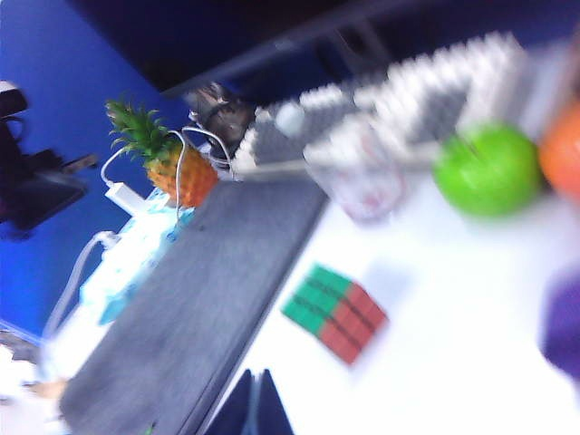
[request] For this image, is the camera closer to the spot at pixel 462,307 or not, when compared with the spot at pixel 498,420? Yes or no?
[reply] No
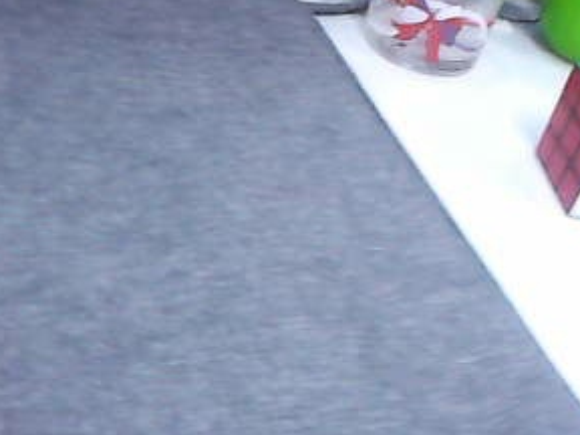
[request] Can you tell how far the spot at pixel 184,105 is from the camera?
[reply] Roughly 39.4 centimetres
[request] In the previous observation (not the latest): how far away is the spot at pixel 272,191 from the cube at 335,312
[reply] Roughly 29.5 centimetres
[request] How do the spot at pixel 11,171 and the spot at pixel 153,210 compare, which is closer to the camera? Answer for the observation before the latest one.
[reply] The spot at pixel 11,171
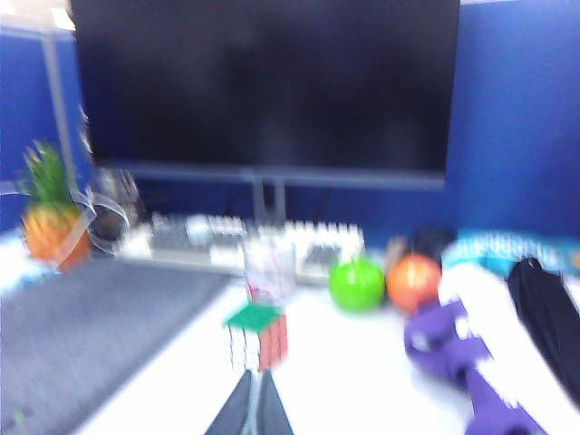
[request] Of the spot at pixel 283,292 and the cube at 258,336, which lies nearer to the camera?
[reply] The cube at 258,336
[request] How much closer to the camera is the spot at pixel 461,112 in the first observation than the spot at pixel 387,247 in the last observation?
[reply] 37.2 centimetres
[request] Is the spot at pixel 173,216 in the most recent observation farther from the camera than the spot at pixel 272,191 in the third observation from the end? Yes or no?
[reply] Yes
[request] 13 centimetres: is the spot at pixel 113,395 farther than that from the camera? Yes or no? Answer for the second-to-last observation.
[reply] Yes
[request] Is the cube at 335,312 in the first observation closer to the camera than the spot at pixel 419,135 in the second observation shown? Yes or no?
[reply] Yes
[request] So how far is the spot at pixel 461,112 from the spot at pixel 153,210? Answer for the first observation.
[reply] Roughly 62.0 centimetres
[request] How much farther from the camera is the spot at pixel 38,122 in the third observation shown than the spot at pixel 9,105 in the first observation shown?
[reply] 51.9 centimetres
